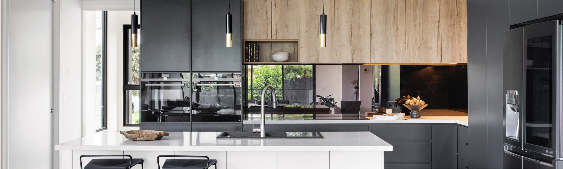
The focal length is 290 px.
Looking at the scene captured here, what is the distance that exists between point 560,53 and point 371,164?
4.25 feet

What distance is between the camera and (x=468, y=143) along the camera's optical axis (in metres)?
2.74

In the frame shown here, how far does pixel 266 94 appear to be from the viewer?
3.83 metres

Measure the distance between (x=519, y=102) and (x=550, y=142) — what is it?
292mm

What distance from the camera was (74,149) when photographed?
197 cm

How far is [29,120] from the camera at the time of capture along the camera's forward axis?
2.99 meters

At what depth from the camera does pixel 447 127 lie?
3.29 m

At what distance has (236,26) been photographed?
3.34 meters

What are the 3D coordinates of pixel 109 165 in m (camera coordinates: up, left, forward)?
(-0.53, 1.14, 1.90)

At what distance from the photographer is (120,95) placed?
4754mm

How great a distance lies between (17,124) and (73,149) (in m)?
1.48

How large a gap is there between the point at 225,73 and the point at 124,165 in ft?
5.39

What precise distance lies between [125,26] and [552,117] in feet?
17.2

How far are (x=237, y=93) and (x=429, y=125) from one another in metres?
2.26

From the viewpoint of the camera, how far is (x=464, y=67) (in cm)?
373

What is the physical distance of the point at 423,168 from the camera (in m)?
3.31

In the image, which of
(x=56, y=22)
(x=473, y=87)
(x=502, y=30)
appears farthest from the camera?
(x=56, y=22)

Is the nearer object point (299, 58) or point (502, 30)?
point (502, 30)

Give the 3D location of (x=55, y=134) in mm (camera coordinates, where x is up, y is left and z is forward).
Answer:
(-581, 2615, 3326)

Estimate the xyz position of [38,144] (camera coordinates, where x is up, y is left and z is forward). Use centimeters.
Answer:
(-65, 264, 312)

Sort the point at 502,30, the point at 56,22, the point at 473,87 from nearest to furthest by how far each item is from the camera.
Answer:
1. the point at 502,30
2. the point at 473,87
3. the point at 56,22
